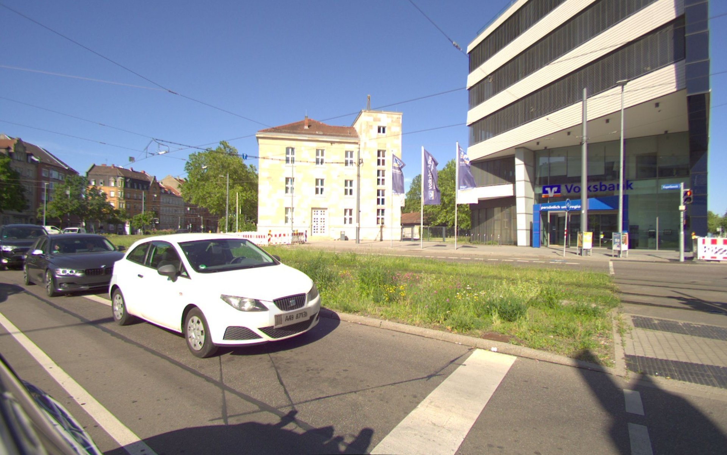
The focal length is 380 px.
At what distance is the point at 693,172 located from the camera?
26025 mm

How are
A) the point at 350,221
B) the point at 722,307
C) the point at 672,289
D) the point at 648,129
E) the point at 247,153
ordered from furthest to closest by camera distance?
the point at 350,221
the point at 648,129
the point at 247,153
the point at 672,289
the point at 722,307

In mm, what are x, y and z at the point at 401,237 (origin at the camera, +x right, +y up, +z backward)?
(5371, -1353, -46499)

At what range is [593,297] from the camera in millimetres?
7438

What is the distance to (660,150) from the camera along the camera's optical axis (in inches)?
1078

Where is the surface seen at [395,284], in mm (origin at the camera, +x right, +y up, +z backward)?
(767, -1171, -7777)

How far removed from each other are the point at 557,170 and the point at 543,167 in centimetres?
121

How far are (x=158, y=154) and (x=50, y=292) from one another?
14.5 metres

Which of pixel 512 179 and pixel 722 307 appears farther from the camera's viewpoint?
pixel 512 179

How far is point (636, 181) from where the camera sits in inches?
1121

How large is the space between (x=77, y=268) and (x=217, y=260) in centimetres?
478

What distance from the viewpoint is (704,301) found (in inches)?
286

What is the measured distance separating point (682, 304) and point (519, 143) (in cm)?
2602

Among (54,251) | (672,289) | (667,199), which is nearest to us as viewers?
(672,289)

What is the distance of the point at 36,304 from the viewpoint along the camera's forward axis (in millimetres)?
7745

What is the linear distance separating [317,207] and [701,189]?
34500mm

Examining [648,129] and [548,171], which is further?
[548,171]

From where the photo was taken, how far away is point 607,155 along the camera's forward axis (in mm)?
29792

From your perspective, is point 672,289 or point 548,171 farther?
point 548,171

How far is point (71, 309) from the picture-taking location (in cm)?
715

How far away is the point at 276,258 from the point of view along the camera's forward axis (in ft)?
18.9

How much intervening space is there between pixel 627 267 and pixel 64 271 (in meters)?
18.6

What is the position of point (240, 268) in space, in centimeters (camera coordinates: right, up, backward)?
(-152, -53, -487)
